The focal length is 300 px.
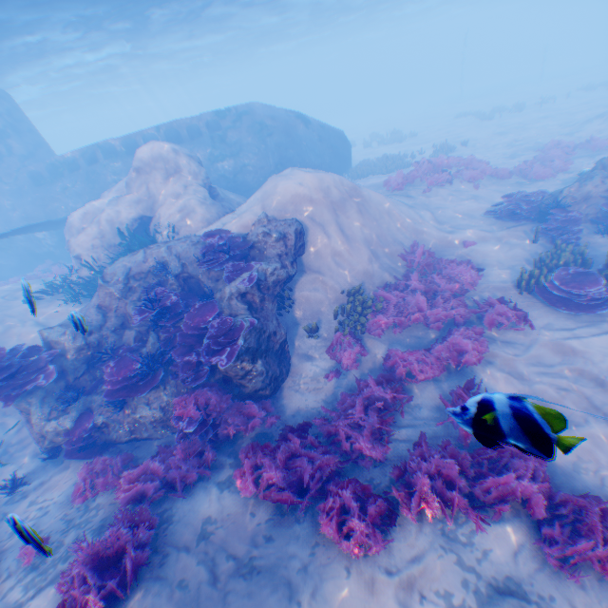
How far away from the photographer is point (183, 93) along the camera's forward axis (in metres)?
70.6

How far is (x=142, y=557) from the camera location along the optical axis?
4.41 m

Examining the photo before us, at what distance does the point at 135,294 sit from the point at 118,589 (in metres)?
7.13

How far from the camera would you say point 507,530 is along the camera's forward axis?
4582mm

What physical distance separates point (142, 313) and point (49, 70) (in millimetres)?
32776

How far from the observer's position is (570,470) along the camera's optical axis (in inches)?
208

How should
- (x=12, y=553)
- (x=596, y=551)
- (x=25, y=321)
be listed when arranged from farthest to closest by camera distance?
1. (x=25, y=321)
2. (x=12, y=553)
3. (x=596, y=551)

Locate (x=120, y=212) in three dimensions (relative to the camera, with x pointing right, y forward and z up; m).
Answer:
(-8.14, 13.46, 4.06)

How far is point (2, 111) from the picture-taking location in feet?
64.1

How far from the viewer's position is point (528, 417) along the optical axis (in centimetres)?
199

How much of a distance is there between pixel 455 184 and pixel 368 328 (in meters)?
11.5

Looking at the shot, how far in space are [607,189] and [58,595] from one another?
18290 millimetres

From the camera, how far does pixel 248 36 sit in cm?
3309

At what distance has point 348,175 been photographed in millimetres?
23750

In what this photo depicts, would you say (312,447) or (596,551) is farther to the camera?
(312,447)

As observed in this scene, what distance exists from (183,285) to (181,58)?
3882cm

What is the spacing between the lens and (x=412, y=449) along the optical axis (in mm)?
5434

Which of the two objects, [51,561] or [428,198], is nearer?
[51,561]

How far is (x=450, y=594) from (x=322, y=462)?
7.98 ft

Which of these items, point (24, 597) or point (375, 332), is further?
point (375, 332)

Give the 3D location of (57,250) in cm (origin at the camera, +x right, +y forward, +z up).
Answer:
(-1665, 2053, 363)

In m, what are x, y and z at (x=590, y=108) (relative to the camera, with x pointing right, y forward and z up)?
(24.19, 25.67, 16.49)

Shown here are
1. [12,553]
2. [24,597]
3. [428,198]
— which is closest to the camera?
[24,597]
